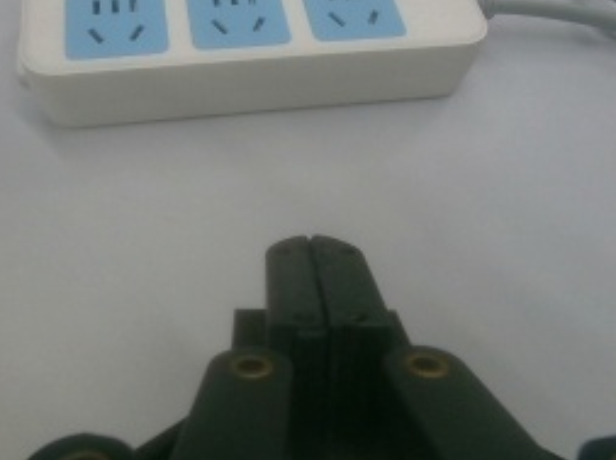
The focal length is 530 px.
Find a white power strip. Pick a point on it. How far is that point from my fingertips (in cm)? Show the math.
Where the fingertips would meet: at (303, 276), depth ≈ 11.2 cm
White power strip: at (166, 35), depth ≈ 18.1 cm
Ahead = object depth − fingertip depth = 18.1 − 11.2 = 6.9 cm
Right of the fingertips ≈ -4.1 cm
Down from the fingertips ≈ -7.8 cm
Total distance = √(ahead² + right² + down²) = √(6.9² + (-4.1)² + (-7.8)²) = 11.2 cm
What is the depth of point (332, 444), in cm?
8.0
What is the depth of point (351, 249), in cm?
10.6
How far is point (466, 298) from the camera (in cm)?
17.8
